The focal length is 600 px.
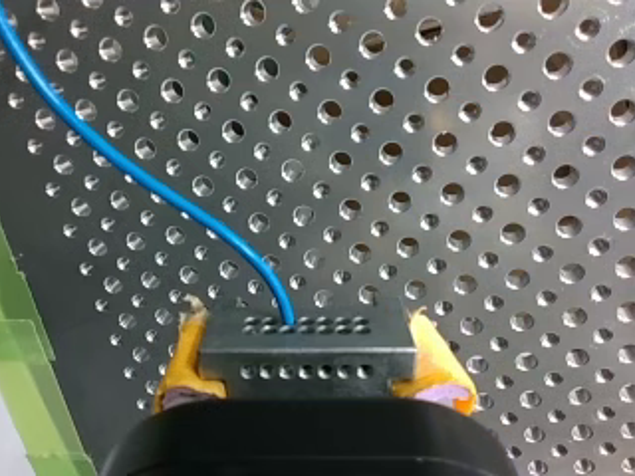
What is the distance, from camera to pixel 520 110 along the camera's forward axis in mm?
218

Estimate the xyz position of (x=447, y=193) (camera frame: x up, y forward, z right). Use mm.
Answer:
(18, 242, 52)

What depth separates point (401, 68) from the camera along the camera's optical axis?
22.2cm

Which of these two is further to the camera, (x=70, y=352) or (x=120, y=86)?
(x=70, y=352)

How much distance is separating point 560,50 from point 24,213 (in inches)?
9.16

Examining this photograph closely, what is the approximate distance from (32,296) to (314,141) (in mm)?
165

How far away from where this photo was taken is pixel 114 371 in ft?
0.998

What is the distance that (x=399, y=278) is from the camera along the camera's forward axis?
0.253 metres

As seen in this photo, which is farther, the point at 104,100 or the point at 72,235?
the point at 72,235

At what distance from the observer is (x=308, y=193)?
0.803 ft

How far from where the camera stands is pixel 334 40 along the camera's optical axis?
21.9cm

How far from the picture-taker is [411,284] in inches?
10.08

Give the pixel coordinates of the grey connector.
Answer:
[310,344]

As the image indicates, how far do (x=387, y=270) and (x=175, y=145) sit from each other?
104 mm

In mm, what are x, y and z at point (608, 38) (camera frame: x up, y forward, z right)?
(66, 204, 96)

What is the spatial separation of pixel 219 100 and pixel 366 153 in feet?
0.201

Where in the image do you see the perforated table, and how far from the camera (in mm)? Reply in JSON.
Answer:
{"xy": [518, 199], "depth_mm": 231}

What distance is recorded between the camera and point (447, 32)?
0.693ft

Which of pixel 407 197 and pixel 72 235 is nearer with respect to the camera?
pixel 407 197

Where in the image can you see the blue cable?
[141,179]
